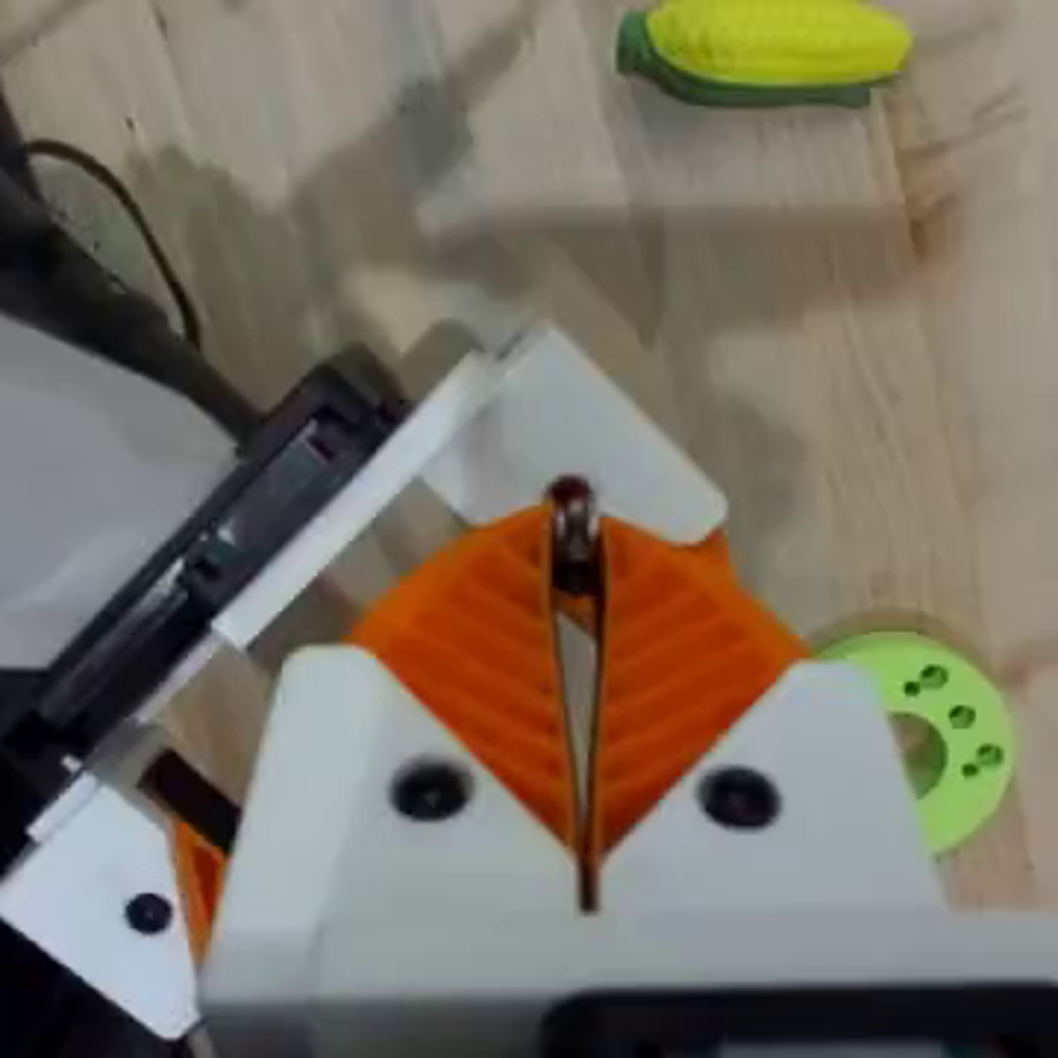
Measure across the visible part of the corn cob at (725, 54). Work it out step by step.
Actual span ≈ 9.3 cm
Edge pixels: (615, 54), (912, 54)
Span in pixels = 912 - 615 = 297 px
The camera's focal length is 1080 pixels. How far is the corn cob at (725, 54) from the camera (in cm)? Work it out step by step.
Distance = focal length * actual span / span in pixels = 1080 * 9.3 / 297 = 33.8 cm
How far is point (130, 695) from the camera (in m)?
0.218
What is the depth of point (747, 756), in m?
0.120
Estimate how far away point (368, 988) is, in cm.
9.4
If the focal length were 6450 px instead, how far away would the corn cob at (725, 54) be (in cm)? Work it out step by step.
Distance = focal length * actual span / span in pixels = 6450 * 9.3 / 297 = 202.0 cm
